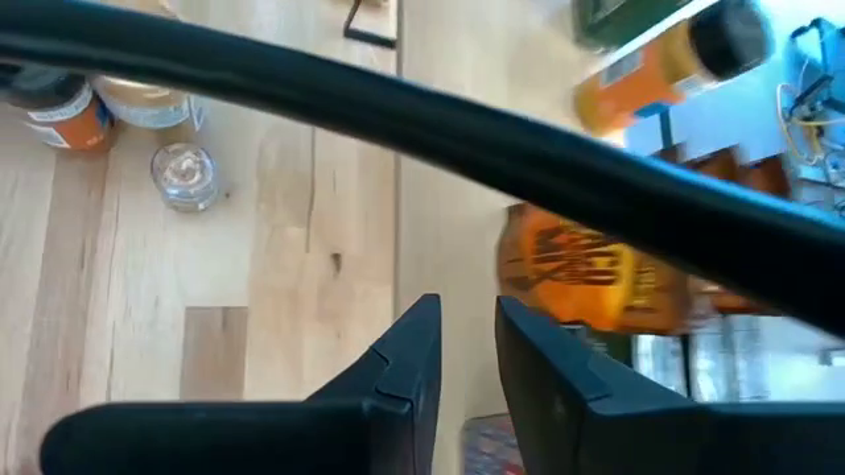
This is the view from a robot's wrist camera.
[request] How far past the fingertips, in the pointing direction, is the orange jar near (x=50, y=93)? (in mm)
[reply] 140 mm
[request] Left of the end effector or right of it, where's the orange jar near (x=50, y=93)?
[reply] left
